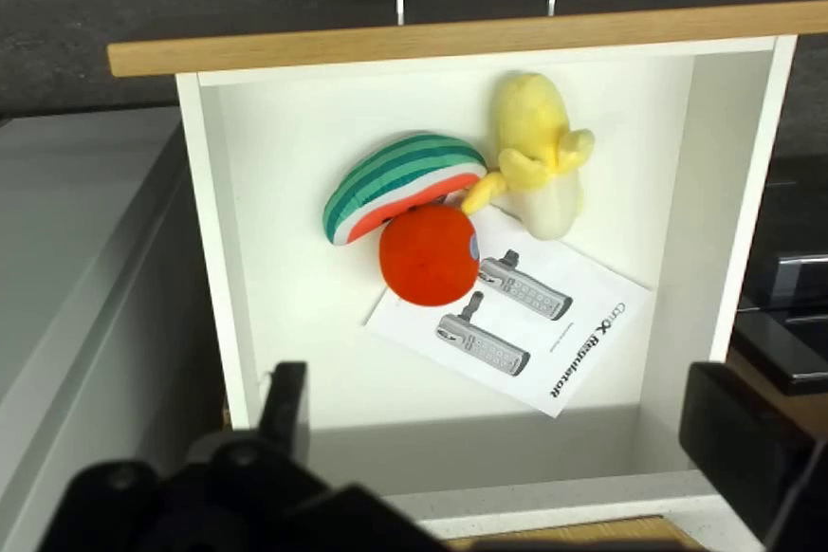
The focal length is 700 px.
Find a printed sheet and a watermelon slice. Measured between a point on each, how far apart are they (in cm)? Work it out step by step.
Printed sheet: at (555, 333), depth: about 64.0 cm
Watermelon slice: at (403, 181), depth: about 51.2 cm
Difference across the image: about 18.9 cm
Depth difference = 64.0 - 51.2 = 12.8 cm
Straight-line distance = sqrt(difference across the image^2 + depth difference^2) = sqrt(18.9^2 + 12.8^2) = 22.8 cm
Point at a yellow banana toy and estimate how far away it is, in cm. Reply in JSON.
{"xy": [536, 134], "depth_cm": 50.5}
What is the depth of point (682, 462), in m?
0.615
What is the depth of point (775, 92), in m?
0.457
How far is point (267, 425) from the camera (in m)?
0.127
